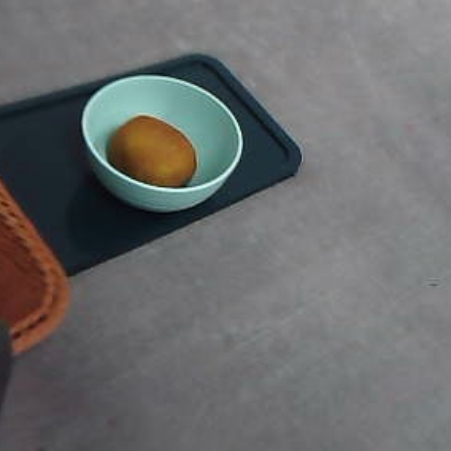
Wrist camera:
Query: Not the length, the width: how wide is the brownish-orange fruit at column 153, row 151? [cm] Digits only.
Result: 6.9
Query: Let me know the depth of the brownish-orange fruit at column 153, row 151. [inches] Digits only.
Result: 21.2
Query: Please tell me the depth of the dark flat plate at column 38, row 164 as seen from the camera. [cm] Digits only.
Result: 55.8
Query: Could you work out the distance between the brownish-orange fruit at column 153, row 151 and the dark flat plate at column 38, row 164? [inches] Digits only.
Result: 3.7
